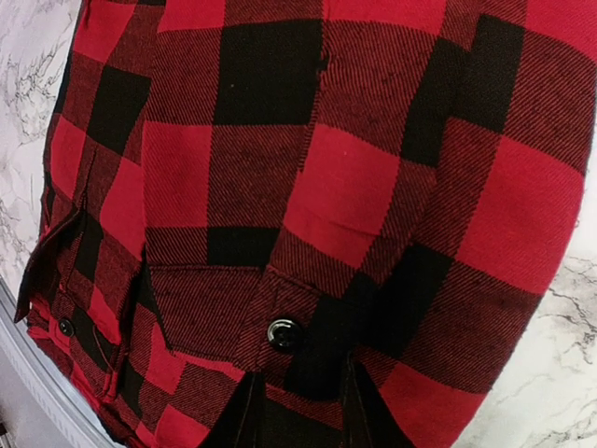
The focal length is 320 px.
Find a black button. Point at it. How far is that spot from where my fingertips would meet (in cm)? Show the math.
Where the fingertips would meet: at (294, 384), depth ≈ 9.4 cm
Black button: at (284, 333), depth ≈ 9.6 cm
Forward = object depth - fingertip depth = 9.6 - 9.4 = 0.2 cm
Right of the fingertips ≈ -0.3 cm
Down from the fingertips ≈ -1.7 cm
Straight-line distance = √(forward² + right² + down²) = √(0.2² + (-0.3)² + (-1.7)²) = 1.7 cm
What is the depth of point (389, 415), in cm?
6.4
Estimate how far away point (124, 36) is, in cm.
12.8
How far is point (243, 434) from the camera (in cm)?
6.0
